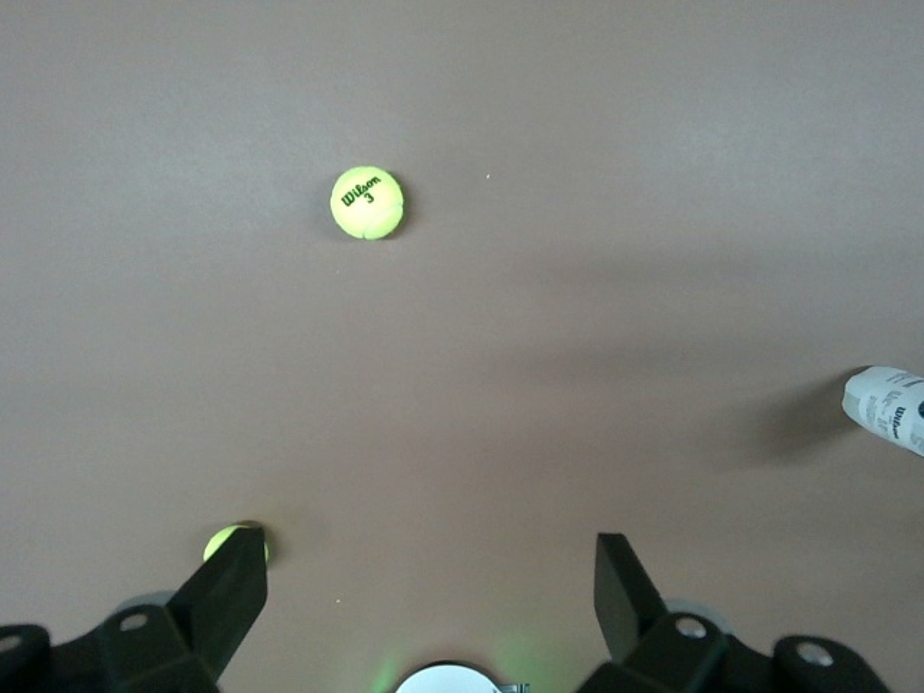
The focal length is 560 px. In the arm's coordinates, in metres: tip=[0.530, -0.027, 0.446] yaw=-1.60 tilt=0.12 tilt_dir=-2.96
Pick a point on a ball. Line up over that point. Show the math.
Ball: at (367, 201)
Where the gripper would land: (446, 325)
Error right in the picture ≈ -0.068 m
Error up in the picture ≈ 0.126 m
Picture right, in the arm's axes = (cos(yaw), sin(yaw)) = (cos(-1.60), sin(-1.60)) = (-0.029, -1.000)
Picture up, in the arm's axes = (-sin(yaw), cos(yaw)) = (1.000, -0.029)
Move = error right × picture right + error up × picture up = -0.068 × (-0.029, -1.000) + 0.126 × (1.000, -0.029) = (0.128, 0.064) m
New position = tip + move = (0.530, -0.027) + (0.128, 0.064) = (0.658, 0.037) m
Length of the move = √(0.128² + 0.064²) = 0.143 m
Lined up before moving (within 0.02 m)? 0.143 ≥ 0.02, so no
